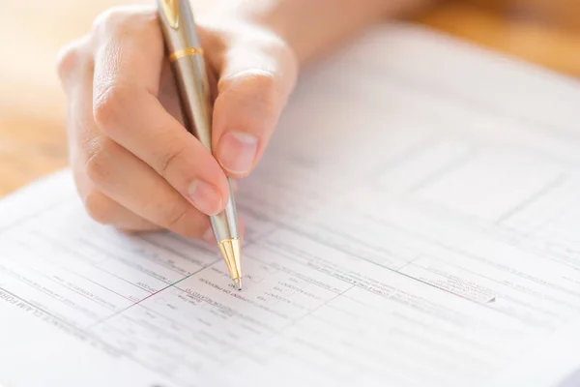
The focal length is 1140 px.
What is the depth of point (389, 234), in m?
0.40
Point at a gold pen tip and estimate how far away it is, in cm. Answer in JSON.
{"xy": [232, 259], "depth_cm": 37.4}
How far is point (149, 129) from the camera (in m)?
0.37
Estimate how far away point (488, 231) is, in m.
0.40
